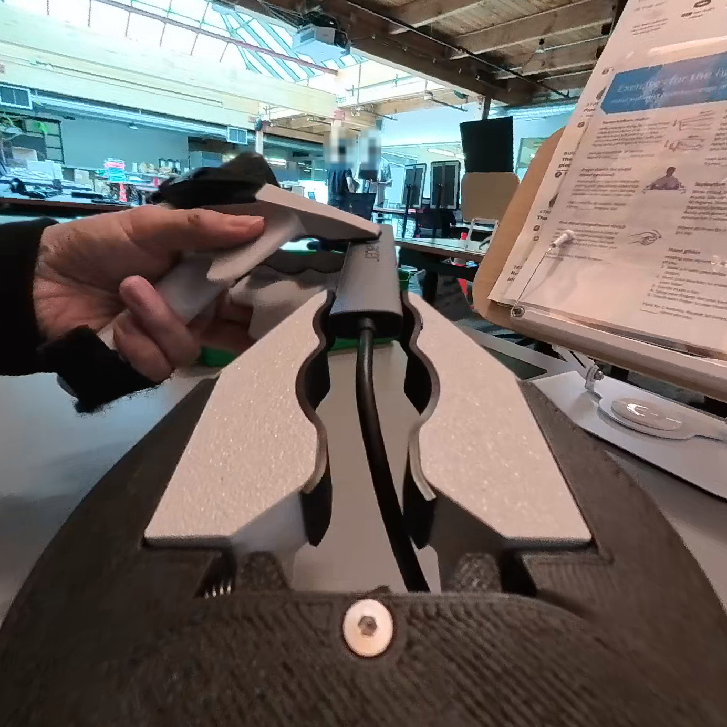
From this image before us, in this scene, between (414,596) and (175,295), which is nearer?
(414,596)

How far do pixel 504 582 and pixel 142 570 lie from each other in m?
0.053

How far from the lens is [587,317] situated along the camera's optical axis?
35.3 cm

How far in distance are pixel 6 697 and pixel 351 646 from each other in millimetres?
39

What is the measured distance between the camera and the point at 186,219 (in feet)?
0.654

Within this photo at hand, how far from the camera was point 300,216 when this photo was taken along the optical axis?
191 mm

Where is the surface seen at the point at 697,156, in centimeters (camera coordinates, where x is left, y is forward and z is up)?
(-27.9, 34.0, 17.4)

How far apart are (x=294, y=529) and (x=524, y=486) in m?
0.039

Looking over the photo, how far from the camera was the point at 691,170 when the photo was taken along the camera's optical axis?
1.117 ft

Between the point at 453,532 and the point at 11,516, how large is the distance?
0.283m

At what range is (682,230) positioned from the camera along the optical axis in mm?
333

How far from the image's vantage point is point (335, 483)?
304mm

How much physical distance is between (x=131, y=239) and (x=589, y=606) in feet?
0.746

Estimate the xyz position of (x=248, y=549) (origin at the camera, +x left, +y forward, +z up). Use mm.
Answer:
(17, 66, -28)

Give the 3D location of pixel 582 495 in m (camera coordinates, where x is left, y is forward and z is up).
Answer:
(-0.036, 0.071, -0.021)

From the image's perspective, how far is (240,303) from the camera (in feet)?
0.768

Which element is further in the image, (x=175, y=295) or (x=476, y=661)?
(x=175, y=295)

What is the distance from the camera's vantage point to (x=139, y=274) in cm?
21.6

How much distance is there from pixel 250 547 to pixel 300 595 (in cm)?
1.5

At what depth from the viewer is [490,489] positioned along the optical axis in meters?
0.072
